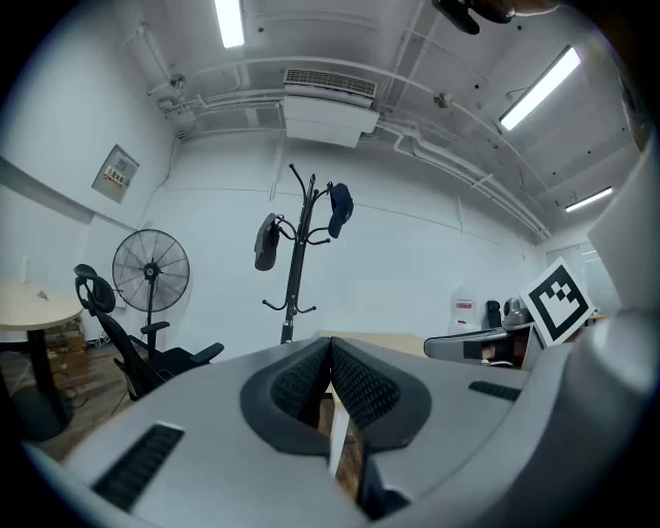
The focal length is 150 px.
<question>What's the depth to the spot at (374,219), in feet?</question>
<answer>About 6.0 ft.</answer>
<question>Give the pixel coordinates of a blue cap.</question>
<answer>(340,207)</answer>
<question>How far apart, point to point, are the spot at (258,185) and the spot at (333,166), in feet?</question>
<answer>About 3.3 ft.</answer>
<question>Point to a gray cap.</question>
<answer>(266,242)</answer>
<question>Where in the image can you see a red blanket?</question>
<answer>Not found.</answer>
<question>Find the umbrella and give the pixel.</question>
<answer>Not in this picture.</answer>
